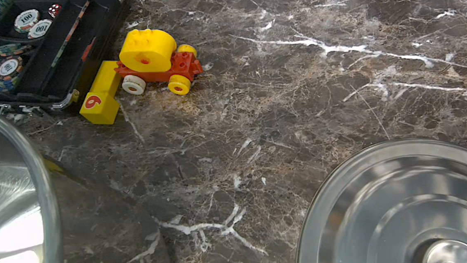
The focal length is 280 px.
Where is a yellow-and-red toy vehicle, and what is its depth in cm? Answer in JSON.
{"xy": [154, 60], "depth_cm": 33.9}
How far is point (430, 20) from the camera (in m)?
0.392
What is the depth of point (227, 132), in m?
0.343
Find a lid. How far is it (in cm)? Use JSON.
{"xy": [412, 192], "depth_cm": 28.5}
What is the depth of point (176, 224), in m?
0.299
